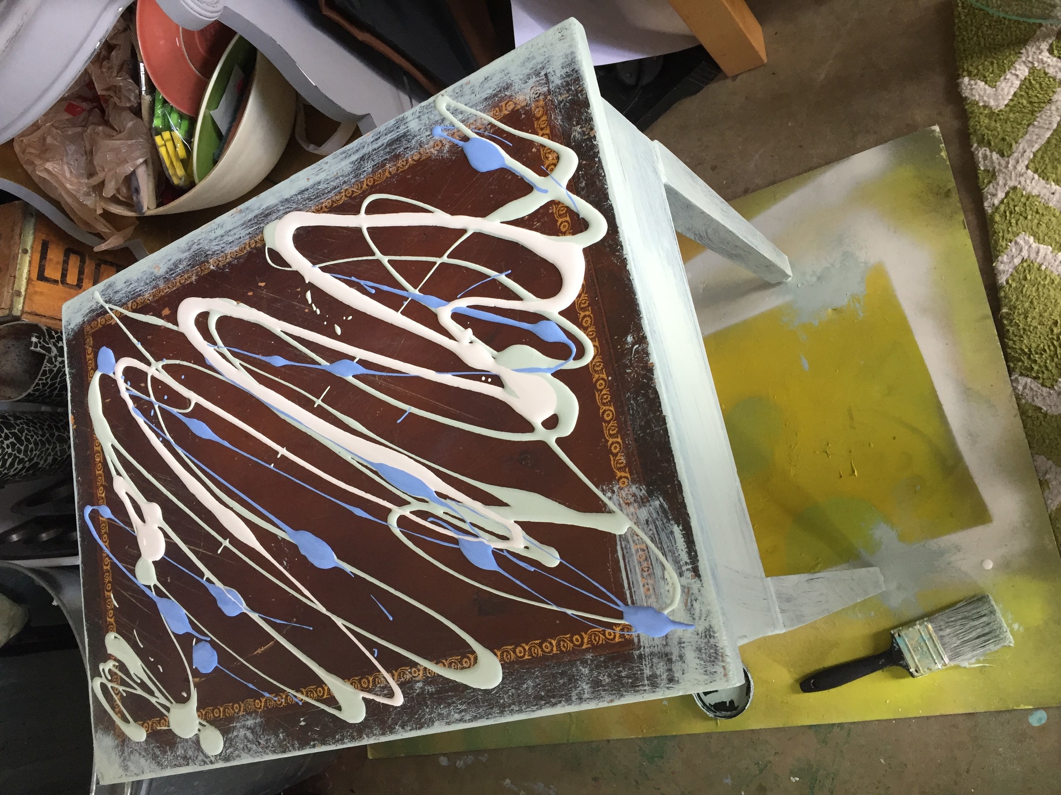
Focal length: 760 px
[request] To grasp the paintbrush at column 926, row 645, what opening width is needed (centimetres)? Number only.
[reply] 4.4
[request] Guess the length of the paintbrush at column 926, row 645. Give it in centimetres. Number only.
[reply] 18.2
